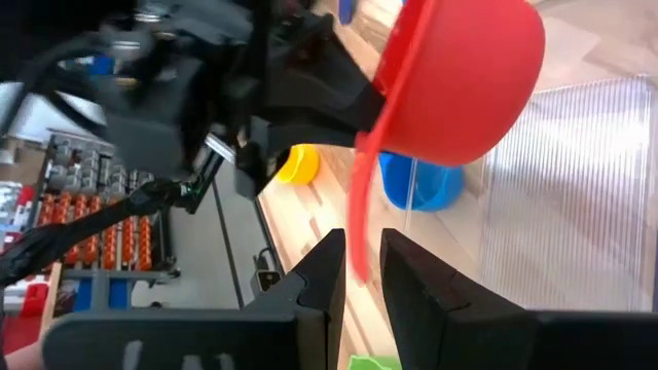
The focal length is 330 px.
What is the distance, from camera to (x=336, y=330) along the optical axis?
0.080m

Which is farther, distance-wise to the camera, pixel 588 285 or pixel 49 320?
pixel 49 320

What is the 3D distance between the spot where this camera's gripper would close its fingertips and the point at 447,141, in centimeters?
10.0

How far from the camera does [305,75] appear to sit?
6.44 inches

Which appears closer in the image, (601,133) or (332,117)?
(332,117)

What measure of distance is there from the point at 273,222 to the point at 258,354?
1.982 ft

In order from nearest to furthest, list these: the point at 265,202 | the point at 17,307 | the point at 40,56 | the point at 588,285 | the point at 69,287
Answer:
1. the point at 40,56
2. the point at 588,285
3. the point at 265,202
4. the point at 17,307
5. the point at 69,287

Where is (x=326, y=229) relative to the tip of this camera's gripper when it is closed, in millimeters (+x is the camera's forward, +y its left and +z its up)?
(400, 24, -46)

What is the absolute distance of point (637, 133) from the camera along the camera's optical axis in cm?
25.4

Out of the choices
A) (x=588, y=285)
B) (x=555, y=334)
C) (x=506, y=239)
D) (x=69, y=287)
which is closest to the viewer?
(x=555, y=334)

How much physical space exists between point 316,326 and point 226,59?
0.146 meters

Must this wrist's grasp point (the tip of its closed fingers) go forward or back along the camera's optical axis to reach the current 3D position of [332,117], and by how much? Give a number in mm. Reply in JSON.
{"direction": "forward", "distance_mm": 75}

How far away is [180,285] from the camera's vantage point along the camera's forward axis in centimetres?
320.7

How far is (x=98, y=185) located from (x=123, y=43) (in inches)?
151.15

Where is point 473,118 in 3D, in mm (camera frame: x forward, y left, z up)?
(173, -72, 35)

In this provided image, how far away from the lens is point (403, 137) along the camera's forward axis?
18.1 cm

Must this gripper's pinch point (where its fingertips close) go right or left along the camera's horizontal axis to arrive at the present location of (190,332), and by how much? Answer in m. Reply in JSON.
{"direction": "left", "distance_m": 0.025}

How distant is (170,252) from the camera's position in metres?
3.523

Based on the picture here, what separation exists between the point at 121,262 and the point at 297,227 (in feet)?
10.997

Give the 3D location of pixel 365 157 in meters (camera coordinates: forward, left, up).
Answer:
(0.173, -0.016, 0.015)

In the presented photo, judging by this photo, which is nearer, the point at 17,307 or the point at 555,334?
the point at 555,334

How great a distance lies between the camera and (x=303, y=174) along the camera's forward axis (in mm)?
538

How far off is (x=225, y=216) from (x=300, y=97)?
2695 millimetres

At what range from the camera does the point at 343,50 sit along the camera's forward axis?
7.21 inches

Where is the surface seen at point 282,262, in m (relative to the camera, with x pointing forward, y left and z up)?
(0.581, 0.092, -0.131)

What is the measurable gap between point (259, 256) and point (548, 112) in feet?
1.566

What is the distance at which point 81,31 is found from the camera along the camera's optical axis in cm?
15.9
